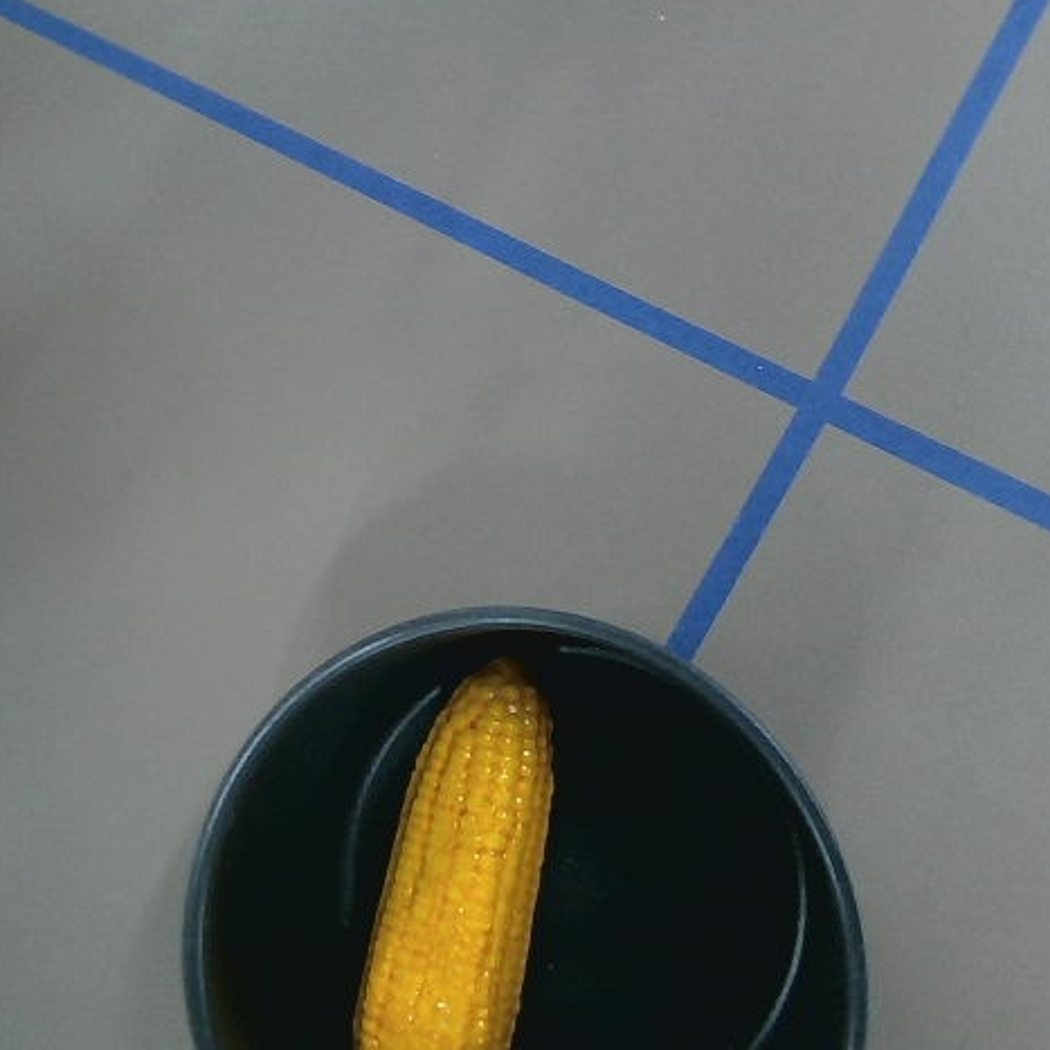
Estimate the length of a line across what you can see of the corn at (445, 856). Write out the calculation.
True span ≈ 4.5 cm
Endpoints: (393, 845), (539, 876)
Span in pixels = √((539 − 393)² + (876 − 845)²) = 149 px
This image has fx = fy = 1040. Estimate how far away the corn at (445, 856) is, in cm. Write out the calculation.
Distance from the camera = focal length × true span / span in pixels = 1040 × 4.5 / 149 = 31.4 cm
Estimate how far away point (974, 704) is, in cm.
31.8
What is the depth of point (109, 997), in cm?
36.9
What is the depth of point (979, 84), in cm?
34.0
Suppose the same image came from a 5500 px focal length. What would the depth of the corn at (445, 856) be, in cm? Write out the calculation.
Distance from the camera = focal length × true span / span in pixels = 5500 × 4.5 / 149 = 166.1 cm
